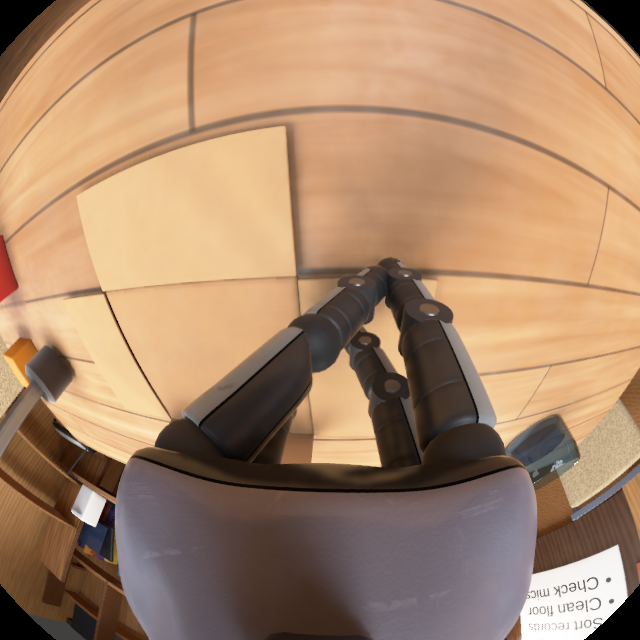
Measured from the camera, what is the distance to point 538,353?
0.185 metres

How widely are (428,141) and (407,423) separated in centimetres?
14.5

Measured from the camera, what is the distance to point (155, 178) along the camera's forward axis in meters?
0.116

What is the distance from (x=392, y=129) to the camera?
0.106m

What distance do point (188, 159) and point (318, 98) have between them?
0.082m

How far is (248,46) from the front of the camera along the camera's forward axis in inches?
3.04

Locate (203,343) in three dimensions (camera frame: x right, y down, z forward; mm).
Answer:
(-94, 19, 187)

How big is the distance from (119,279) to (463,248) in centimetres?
25.7

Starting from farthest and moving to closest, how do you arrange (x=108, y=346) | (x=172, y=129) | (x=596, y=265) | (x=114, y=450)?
1. (x=114, y=450)
2. (x=108, y=346)
3. (x=596, y=265)
4. (x=172, y=129)

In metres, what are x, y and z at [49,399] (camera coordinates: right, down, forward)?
(-0.398, 0.117, 0.197)

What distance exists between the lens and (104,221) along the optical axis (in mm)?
129

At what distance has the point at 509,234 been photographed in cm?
13.1

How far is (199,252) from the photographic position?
14.3 cm

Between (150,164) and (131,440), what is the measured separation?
1.587ft

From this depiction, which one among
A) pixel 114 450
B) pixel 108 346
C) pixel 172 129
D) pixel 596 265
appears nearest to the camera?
pixel 172 129

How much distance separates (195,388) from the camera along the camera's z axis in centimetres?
22.0

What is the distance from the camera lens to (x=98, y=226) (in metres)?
0.130

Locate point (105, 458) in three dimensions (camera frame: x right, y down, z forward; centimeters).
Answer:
(-196.5, 126.9, 143.4)

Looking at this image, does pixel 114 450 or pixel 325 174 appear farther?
pixel 114 450

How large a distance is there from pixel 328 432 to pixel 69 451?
299.9 cm

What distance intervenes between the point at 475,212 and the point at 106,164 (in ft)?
0.862

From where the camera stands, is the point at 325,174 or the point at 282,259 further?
the point at 282,259

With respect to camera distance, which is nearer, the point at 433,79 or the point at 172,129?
the point at 433,79
